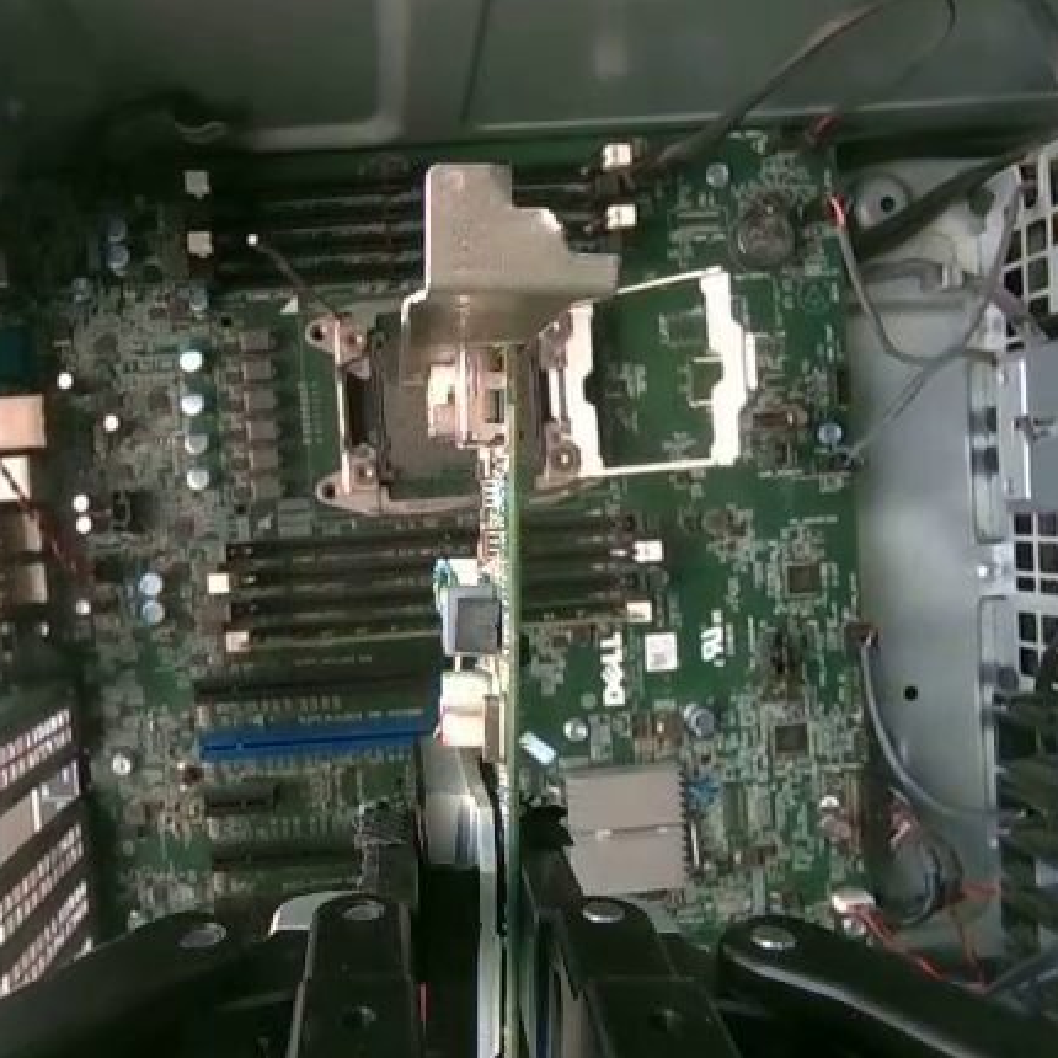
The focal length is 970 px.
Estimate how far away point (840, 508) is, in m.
0.350
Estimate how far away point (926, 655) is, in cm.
36.9
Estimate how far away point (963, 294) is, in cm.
36.2
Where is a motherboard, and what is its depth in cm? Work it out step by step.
Pixel: (266, 498)
Endpoints: (81, 565), (853, 528)
Span in pixels = √((853 − 81)² + (565 − 528)²) = 773 px
Physical span ≈ 27.7 cm
Distance from the camera = focal length × physical span / span in pixels = 970 × 27.7 / 773 = 34.8 cm
